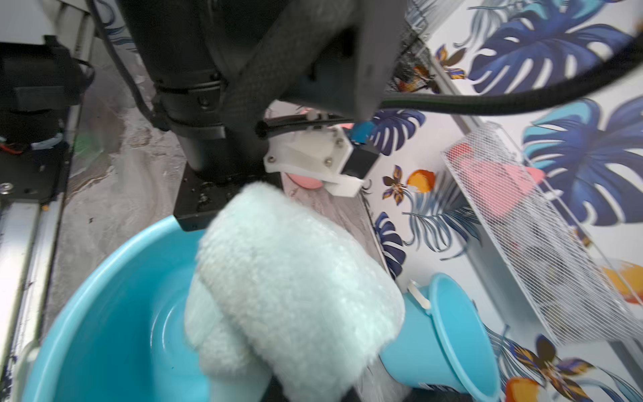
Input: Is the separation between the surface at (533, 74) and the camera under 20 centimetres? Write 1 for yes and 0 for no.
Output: 0
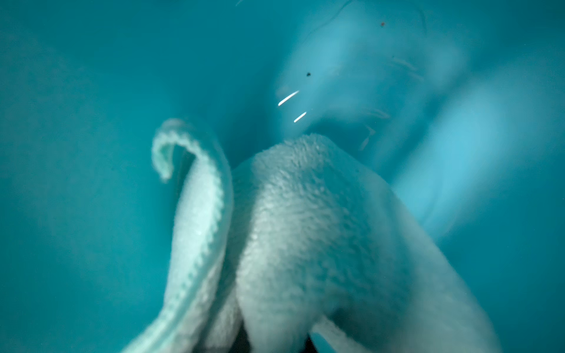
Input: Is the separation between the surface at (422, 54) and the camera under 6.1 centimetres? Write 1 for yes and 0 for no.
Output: 0
